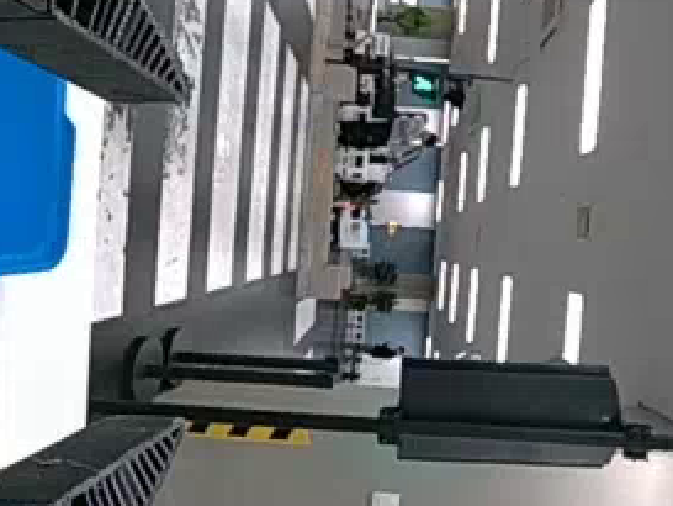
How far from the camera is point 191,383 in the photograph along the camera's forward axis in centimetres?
264.3

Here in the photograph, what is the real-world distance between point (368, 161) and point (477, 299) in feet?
9.74

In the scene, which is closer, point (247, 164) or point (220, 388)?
point (220, 388)

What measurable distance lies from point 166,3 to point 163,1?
0.79 inches

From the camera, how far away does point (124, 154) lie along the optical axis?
2.18m

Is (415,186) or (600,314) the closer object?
(600,314)

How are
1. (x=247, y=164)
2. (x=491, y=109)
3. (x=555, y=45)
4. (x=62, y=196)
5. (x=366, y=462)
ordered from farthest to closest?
(x=491, y=109) > (x=555, y=45) > (x=247, y=164) > (x=366, y=462) > (x=62, y=196)

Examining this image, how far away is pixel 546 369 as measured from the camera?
169.3 cm

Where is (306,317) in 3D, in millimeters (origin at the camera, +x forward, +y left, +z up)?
(7218, 377, -864)

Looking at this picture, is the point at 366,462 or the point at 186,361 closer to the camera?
the point at 366,462

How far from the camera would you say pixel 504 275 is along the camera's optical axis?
6.48 m

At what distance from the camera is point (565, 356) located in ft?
13.90

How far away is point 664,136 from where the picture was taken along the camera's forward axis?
293.8 cm

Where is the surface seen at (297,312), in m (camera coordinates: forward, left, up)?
(6.551, 0.461, -0.723)

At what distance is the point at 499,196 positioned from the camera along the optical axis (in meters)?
7.07

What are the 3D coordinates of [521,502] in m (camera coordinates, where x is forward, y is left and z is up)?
(2.261, -0.814, -1.098)

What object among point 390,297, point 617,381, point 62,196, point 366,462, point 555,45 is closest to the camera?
point 62,196

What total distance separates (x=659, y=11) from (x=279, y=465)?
3.35 m

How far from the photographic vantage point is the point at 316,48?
20.857 feet

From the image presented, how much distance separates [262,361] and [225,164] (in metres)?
1.40

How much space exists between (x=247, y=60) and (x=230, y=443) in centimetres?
258.3

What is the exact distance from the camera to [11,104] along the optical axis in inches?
16.54

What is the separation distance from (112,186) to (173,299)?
0.84 metres
